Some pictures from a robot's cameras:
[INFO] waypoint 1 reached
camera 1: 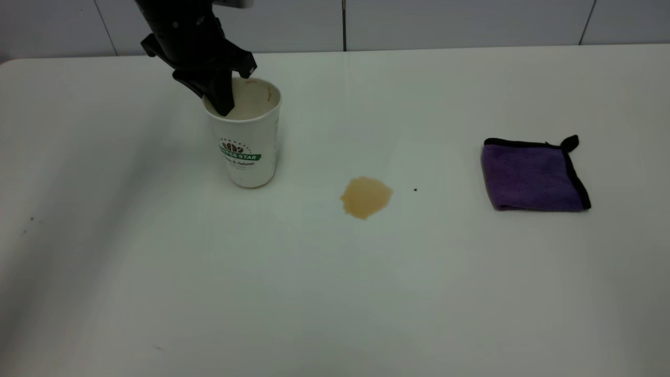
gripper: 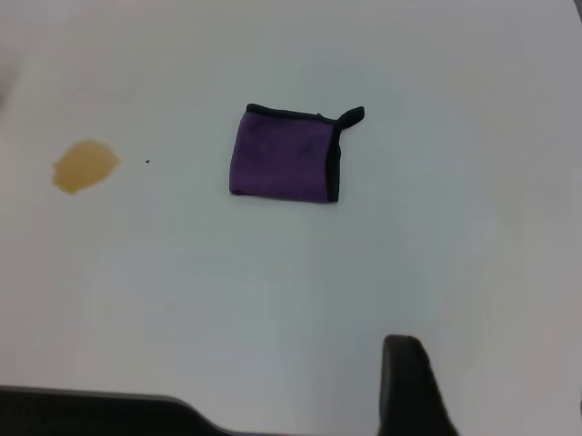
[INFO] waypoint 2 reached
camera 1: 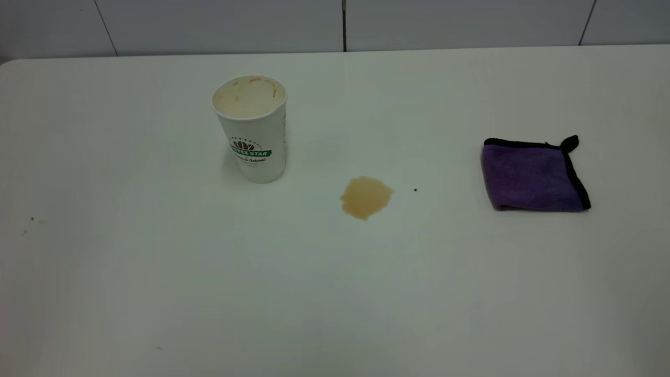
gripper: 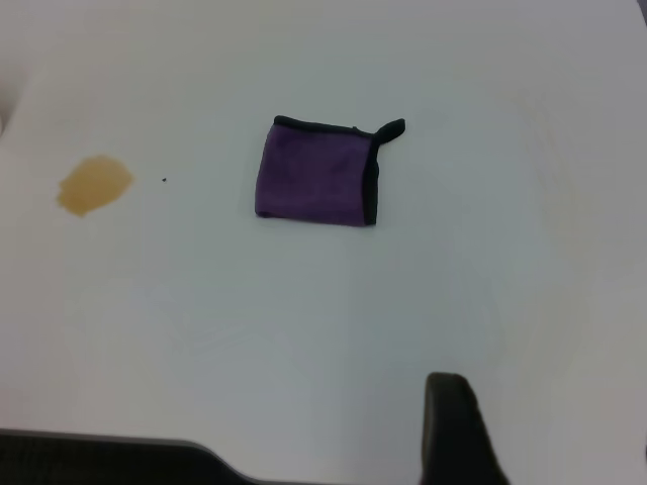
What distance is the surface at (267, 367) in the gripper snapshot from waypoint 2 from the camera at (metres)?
0.496

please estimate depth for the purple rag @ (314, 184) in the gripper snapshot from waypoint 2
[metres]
0.580

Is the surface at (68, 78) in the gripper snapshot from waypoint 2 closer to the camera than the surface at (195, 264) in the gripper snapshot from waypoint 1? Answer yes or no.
no

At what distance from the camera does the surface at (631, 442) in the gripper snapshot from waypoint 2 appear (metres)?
0.466

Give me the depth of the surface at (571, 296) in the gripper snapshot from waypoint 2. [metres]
0.532

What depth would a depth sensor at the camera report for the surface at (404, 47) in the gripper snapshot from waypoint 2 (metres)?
0.697

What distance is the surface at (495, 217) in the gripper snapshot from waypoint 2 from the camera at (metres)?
0.575

